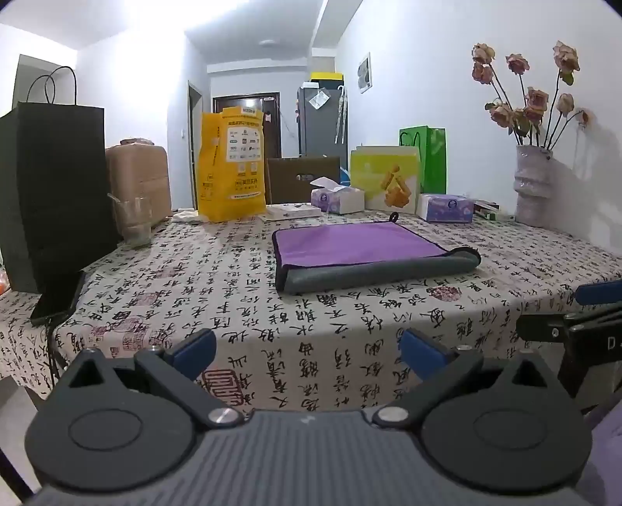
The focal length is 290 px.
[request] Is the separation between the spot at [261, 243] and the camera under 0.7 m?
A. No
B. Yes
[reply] B.
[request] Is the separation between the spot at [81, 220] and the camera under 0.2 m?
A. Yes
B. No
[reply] B.
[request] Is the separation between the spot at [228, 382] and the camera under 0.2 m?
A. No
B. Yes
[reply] A.
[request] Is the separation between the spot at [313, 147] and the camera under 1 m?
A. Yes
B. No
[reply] B.
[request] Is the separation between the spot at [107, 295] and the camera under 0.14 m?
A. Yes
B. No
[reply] B.
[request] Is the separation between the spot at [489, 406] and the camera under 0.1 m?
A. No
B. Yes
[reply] B.
